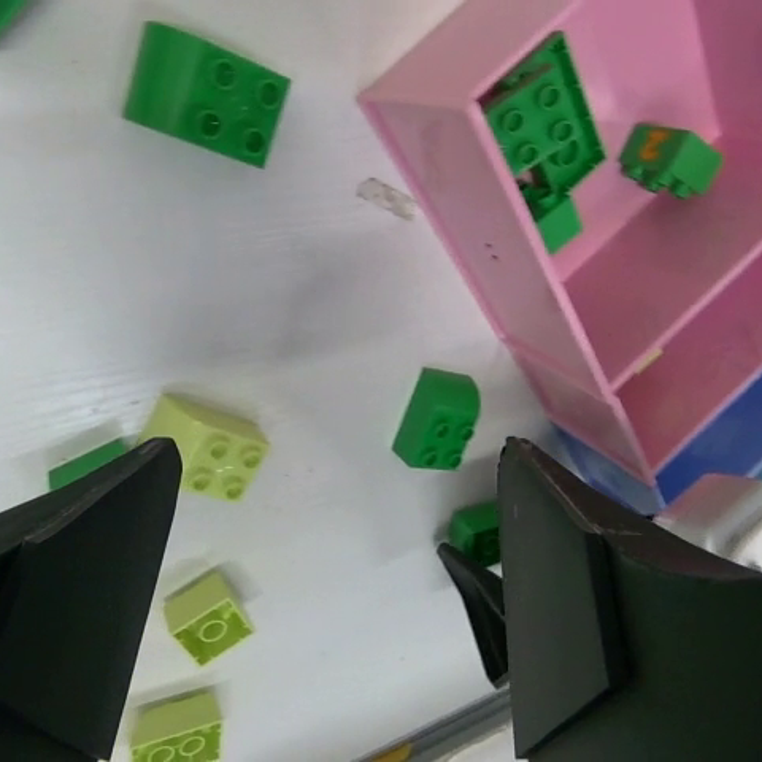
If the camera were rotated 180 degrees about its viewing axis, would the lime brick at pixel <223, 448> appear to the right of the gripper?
Yes.
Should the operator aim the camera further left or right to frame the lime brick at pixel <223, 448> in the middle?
Left.
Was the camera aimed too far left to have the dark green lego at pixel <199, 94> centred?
No.
